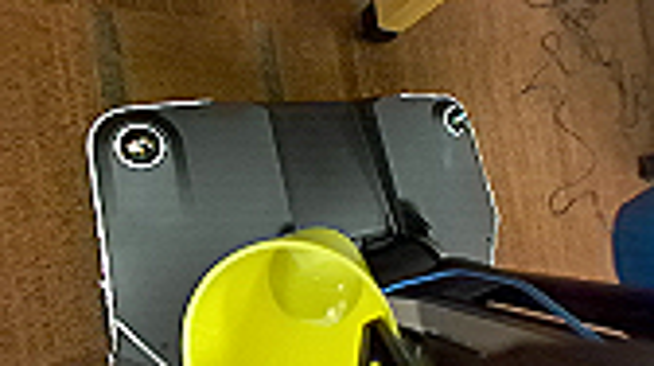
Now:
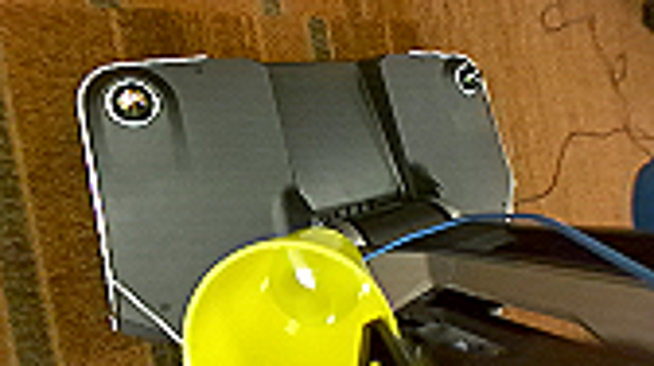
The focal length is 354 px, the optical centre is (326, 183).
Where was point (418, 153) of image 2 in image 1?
[409, 193]
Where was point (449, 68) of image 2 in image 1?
[437, 111]
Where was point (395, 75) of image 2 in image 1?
[387, 117]
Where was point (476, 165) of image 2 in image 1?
[463, 202]
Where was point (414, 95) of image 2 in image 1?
[405, 136]
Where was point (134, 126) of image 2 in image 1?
[140, 169]
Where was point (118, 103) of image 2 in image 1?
[126, 145]
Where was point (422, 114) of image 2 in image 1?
[413, 154]
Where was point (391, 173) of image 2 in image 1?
[383, 210]
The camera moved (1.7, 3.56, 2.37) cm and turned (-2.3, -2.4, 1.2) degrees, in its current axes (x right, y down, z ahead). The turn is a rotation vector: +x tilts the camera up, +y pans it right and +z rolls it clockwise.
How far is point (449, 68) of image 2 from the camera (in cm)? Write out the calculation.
In image 1: (437, 111)
Lens distortion: small
Corrected for the turn = (437, 111) rotated by (2.3, 2.4, -1.2) degrees = (453, 92)
Disparity in y = 92 - 68 = 24 px
Pixels from centre = 92 - 183 = -91 px
Depth = (focal length × move down - pixels from centre × move ahead) / disparity = (354 × 3.56 - (-91) × 2.37) / 24 = (1260.24 - (-215.67)) / 24 = 1475.91 / 24 = 61.5 cm
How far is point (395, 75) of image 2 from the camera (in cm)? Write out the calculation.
In image 1: (387, 117)
Lens distortion: small
Corrected for the turn = (387, 117) rotated by (2.3, 2.4, -1.2) degrees = (401, 100)
Disparity in y = 100 - 75 = 25 px
Pixels from centre = 100 - 183 = -83 px
Depth = (focal length × move down - pixels from centre × move ahead) / disparity = (354 × 3.56 - (-83) × 2.37) / 25 = (1260.24 - (-196.71)) / 25 = 1456.95 / 25 = 58.3 cm
